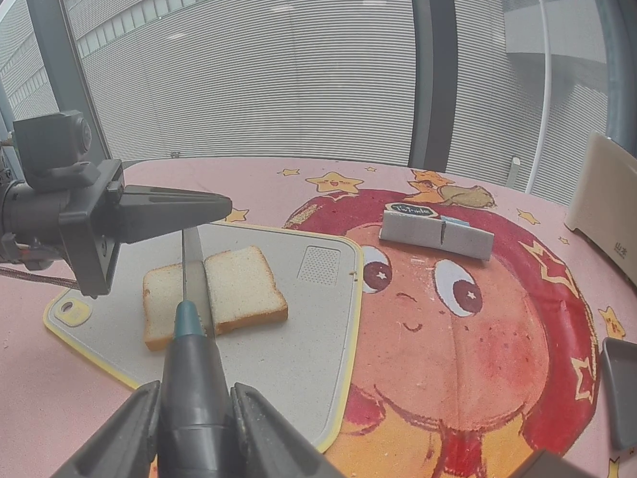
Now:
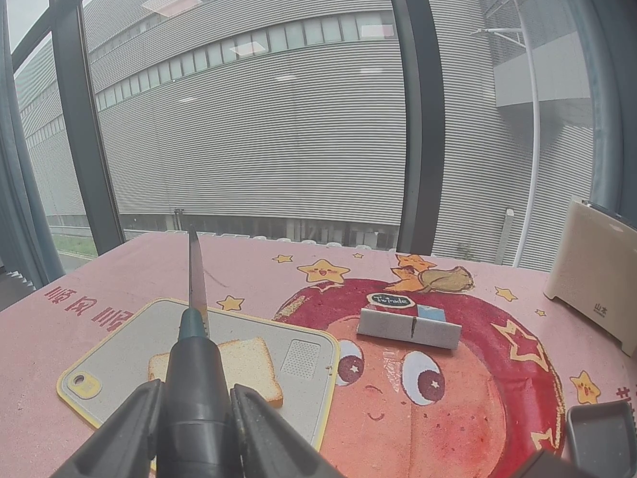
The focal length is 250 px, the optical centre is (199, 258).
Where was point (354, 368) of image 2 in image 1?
[382, 275]
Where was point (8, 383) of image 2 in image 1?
out of view
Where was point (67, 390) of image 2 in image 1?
[55, 319]
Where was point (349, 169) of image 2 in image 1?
[352, 102]
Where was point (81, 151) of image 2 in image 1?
[67, 101]
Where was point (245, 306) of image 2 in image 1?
[250, 217]
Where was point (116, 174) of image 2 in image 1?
[105, 122]
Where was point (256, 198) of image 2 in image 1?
[254, 135]
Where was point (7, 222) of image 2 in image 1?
out of view
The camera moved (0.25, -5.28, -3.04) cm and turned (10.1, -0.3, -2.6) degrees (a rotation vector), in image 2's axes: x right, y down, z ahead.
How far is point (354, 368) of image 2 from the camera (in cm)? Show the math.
Same point in image 1: (382, 275)
Lens distortion: too large to triangulate
Estimated depth ≈ 20.5 cm
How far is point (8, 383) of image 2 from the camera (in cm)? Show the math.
Same point in image 1: out of view, so can't triangulate
Estimated depth ≈ 23.7 cm
